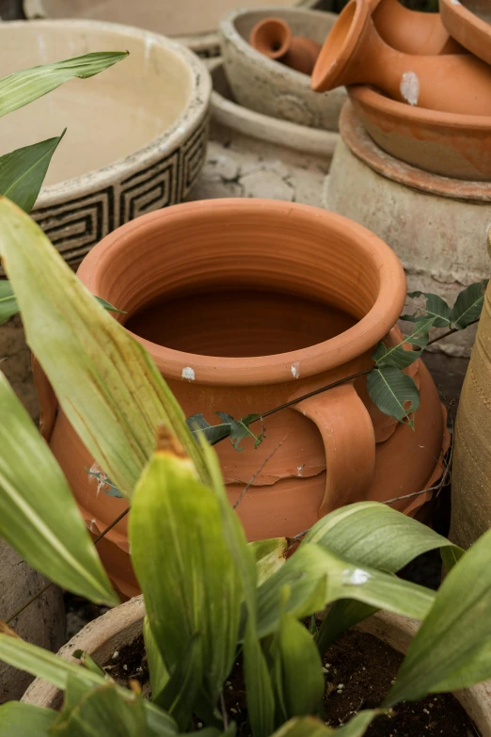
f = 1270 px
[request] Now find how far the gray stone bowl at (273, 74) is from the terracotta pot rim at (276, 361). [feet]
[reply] 2.8ft
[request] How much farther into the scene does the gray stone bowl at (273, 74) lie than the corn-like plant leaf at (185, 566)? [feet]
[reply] 3.3ft
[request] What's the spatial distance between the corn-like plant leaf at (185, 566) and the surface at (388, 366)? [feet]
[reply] 1.4ft
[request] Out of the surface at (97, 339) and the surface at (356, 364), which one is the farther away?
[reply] the surface at (356, 364)
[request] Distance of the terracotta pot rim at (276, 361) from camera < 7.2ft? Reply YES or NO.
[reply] YES
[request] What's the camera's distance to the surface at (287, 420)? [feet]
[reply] 4.5ft
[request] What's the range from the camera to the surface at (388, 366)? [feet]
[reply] 4.5ft
